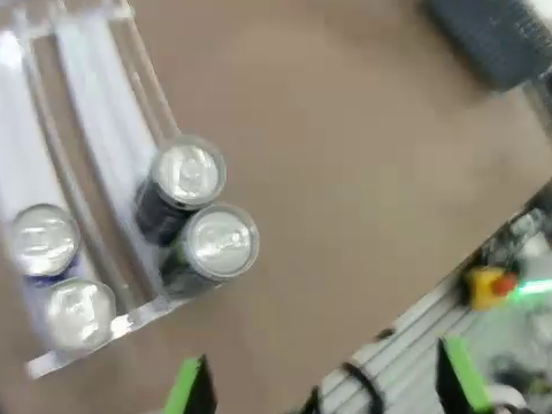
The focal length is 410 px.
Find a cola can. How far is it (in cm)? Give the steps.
Position in the image: (202, 212)
Edges: (193, 217), (221, 283)
Size in pixels = √((221 − 193)² + (283 − 217)²) = 72 px
True size ≈ 5.1 cm
Depth = focal length × true size / size in pixels = 410 × 5.1 / 72 = 29.0 cm
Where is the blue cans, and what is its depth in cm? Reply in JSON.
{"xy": [58, 275], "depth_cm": 23.7}
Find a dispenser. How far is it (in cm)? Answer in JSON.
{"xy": [86, 70], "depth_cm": 40.1}
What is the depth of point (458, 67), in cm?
79.6
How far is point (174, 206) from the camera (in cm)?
28.4
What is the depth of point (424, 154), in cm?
65.4
